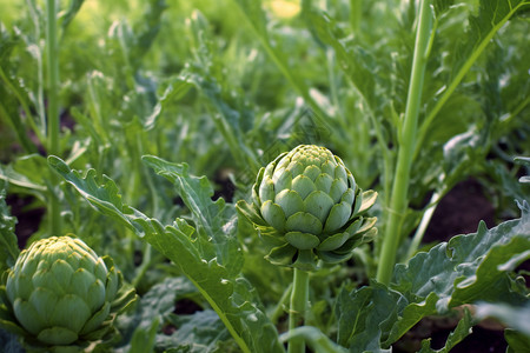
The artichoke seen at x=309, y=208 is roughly 89 millimeters across.
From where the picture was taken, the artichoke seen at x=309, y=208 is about 612 millimeters away.
